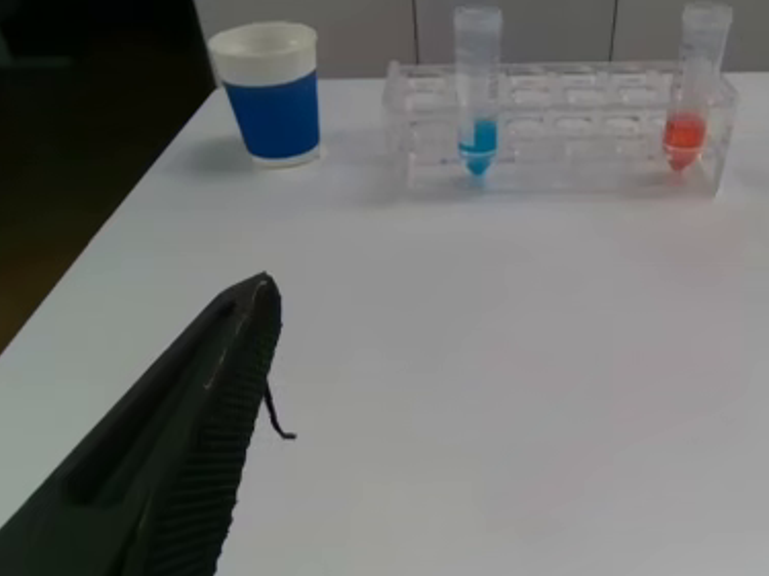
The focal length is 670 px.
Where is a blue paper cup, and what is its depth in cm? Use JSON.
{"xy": [279, 134], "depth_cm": 50.5}
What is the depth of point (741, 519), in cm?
27.9
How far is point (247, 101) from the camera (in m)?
0.486
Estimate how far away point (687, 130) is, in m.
0.457
